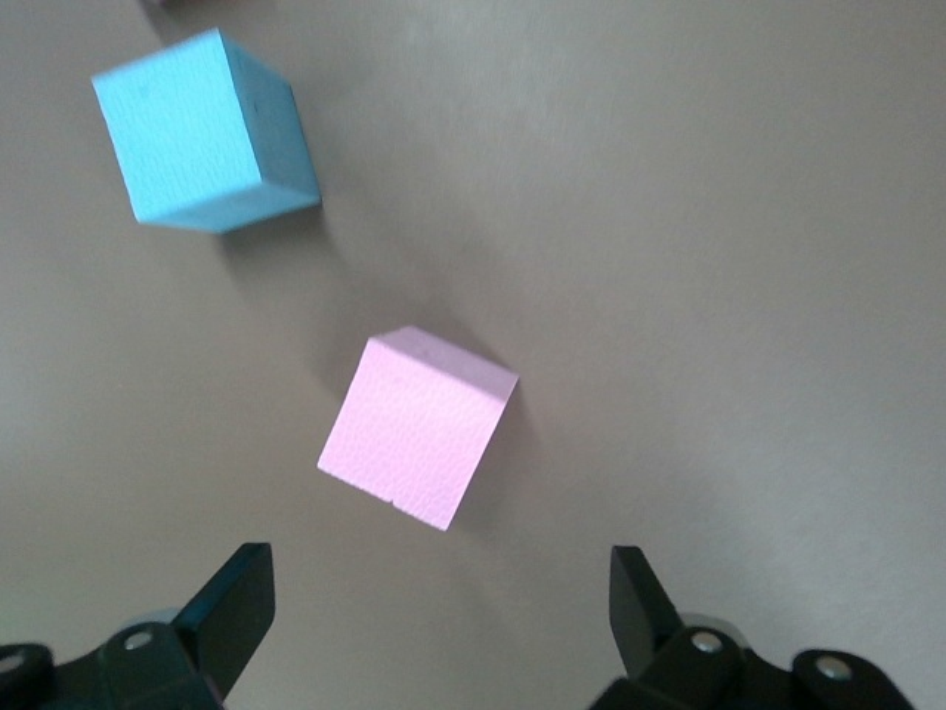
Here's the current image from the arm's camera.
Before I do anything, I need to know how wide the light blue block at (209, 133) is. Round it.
Approximately 0.08 metres
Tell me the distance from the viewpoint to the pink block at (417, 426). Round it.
Approximately 0.23 metres
